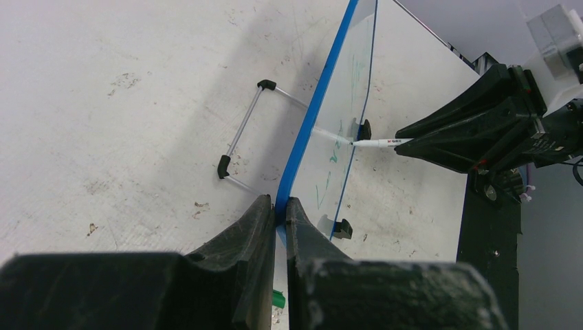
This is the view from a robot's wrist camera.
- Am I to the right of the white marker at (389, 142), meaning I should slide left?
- no
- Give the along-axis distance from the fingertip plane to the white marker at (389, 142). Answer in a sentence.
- The forward distance from the fingertips along the gripper's pointing direction to the white marker at (389, 142) is 159 mm.
